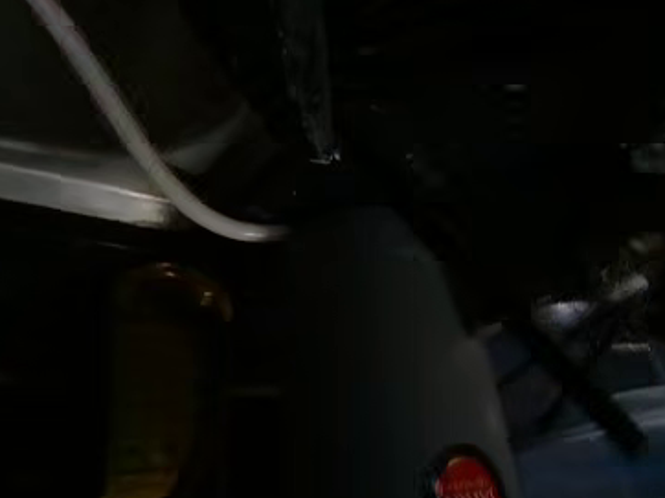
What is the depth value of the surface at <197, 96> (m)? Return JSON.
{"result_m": 0.404}

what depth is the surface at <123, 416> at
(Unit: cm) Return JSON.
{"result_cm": 43.0}

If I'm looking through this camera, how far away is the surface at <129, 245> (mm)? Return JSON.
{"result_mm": 443}

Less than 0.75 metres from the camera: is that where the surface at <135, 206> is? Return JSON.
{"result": true}

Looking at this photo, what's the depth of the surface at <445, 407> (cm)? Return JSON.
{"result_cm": 36.5}

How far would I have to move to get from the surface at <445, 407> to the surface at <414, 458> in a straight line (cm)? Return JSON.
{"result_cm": 3.1}

